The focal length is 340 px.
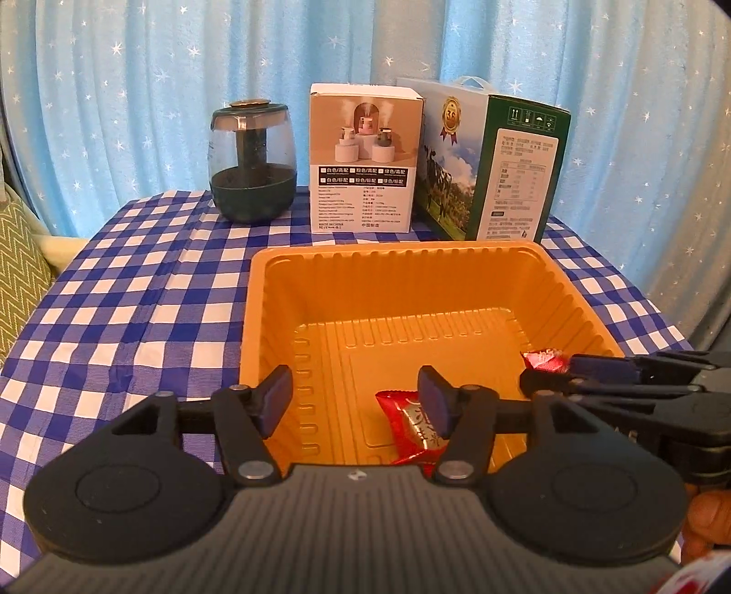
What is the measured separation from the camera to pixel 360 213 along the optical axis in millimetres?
439

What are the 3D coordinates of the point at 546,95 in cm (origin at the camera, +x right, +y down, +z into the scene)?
(37.8, -38.6, 52.1)

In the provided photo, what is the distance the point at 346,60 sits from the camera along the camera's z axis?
61.2cm

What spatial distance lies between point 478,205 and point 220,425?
35.6 cm

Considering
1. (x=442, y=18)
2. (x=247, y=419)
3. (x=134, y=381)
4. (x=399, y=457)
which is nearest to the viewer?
(x=247, y=419)

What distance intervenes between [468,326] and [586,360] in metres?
0.138

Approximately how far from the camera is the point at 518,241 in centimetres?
31.1

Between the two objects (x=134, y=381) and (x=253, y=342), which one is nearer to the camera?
(x=253, y=342)

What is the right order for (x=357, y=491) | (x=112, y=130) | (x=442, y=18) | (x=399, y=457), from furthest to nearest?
(x=112, y=130) > (x=442, y=18) > (x=399, y=457) > (x=357, y=491)

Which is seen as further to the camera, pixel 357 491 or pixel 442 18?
pixel 442 18

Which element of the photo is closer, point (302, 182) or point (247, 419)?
point (247, 419)

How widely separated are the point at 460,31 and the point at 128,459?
0.787 metres

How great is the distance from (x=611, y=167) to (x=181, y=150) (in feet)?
3.407

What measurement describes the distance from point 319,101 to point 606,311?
0.424m

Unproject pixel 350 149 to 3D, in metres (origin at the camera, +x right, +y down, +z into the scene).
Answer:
(-0.007, -0.168, 0.387)

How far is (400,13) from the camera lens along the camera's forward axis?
43.5 cm

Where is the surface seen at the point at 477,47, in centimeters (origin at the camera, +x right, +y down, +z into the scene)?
(24.5, -49.0, 53.1)

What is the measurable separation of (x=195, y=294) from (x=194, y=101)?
55.3 cm

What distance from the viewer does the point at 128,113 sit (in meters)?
0.622

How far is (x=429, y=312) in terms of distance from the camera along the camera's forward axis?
1.048 feet

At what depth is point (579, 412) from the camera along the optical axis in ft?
0.246

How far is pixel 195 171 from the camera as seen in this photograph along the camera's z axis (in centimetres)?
73.5

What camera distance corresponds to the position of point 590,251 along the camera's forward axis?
1.484ft
